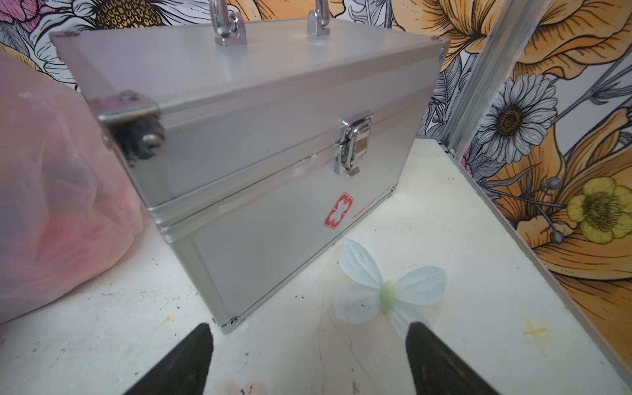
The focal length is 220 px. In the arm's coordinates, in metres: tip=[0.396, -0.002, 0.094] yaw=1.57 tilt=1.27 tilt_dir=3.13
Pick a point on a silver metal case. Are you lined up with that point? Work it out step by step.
Silver metal case: pixel (256, 137)
Going straight down, the gripper lands at: (303, 382)
Error right in the image ≈ -0.024 m
Error up in the image ≈ 0.059 m
Image right, in the arm's axes = (cos(yaw), sin(yaw)) = (cos(1.57), sin(1.57)) = (0.001, 1.000)
Image up, in the arm's axes = (-sin(yaw), cos(yaw)) = (-1.000, 0.001)
Move = error right × image right + error up × image up = -0.024 × (0.001, 1.000) + 0.059 × (-1.000, 0.001) = (-0.059, -0.024) m
Goal = tip + move = (0.396, -0.002) + (-0.059, -0.024) = (0.337, -0.026) m
Distance to move = √((-0.059)² + (-0.024)²) = 0.064 m
Lined up (within 0.02 m)? 0.064 ≥ 0.02, so no
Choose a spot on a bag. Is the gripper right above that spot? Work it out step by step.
Bag: pixel (51, 205)
Going straight down, the gripper lands at: (303, 382)
Error right in the image ≈ -0.183 m
Error up in the image ≈ 0.086 m
Image right, in the arm's axes = (cos(yaw), sin(yaw)) = (cos(1.57), sin(1.57)) = (0.001, 1.000)
Image up, in the arm's axes = (-sin(yaw), cos(yaw)) = (-1.000, 0.001)
Move = error right × image right + error up × image up = -0.183 × (0.001, 1.000) + 0.086 × (-1.000, 0.001) = (-0.086, -0.183) m
Goal = tip + move = (0.396, -0.002) + (-0.086, -0.183) = (0.310, -0.185) m
Distance to move = √((-0.086)² + (-0.183)²) = 0.202 m
Lined up (within 0.02 m)? 0.202 ≥ 0.02, so no
